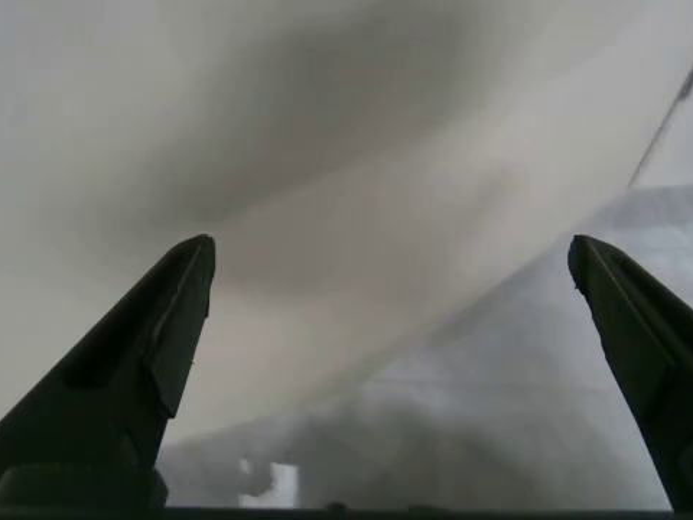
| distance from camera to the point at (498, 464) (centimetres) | 61.5 |
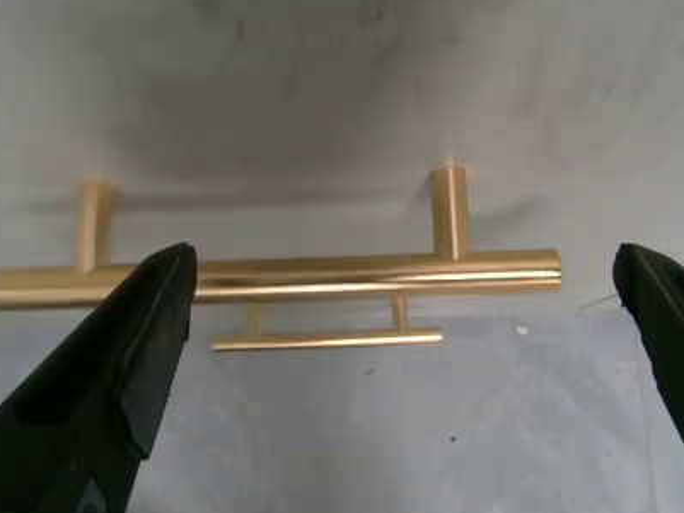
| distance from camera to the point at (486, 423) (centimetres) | 52.9 |
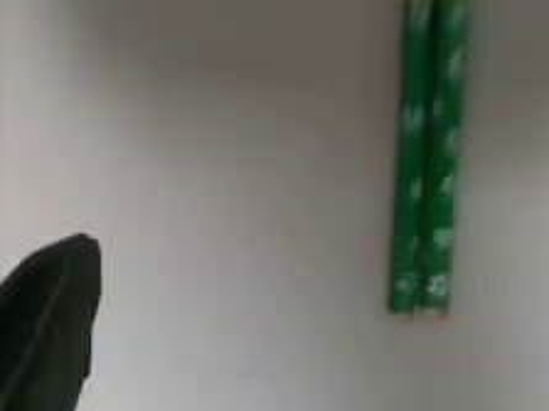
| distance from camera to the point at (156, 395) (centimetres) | 21.2 |
